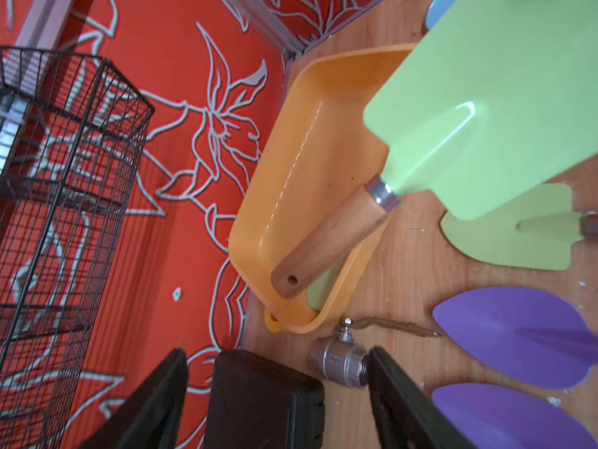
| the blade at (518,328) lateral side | right |
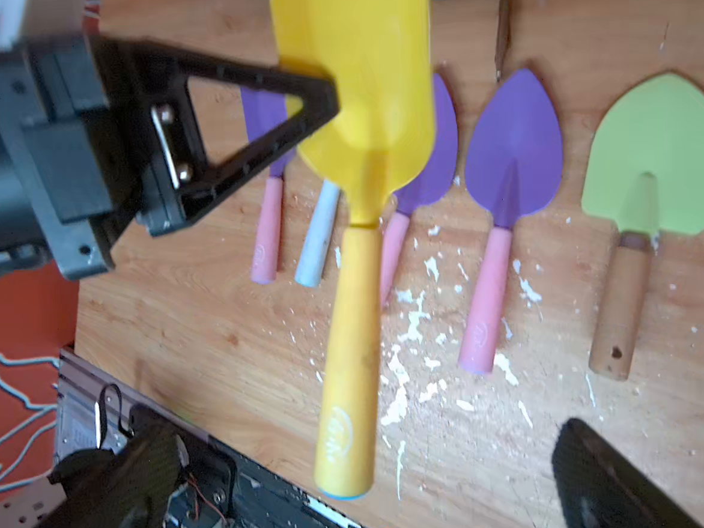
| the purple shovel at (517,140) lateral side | right |
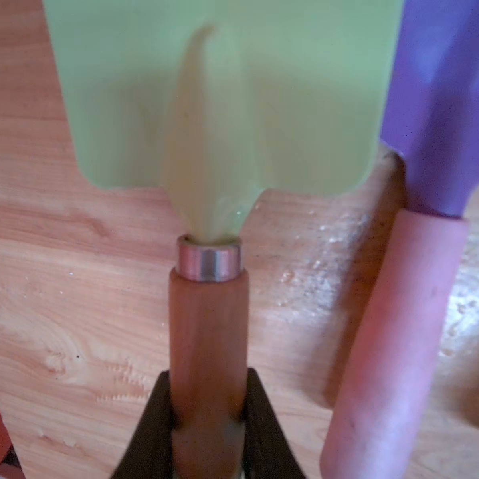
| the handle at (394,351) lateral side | right |
